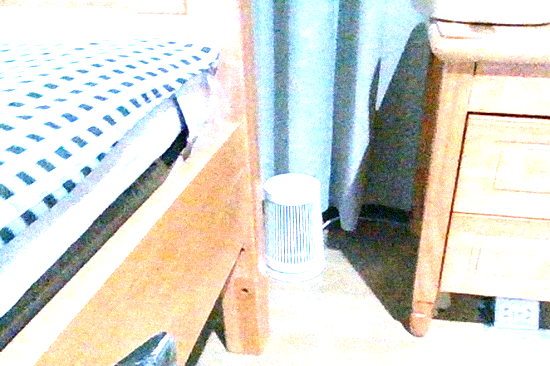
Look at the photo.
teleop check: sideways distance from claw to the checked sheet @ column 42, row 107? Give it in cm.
About 18.9 centimetres left, I think.

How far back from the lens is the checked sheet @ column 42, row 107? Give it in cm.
Looks like 31.3 centimetres.

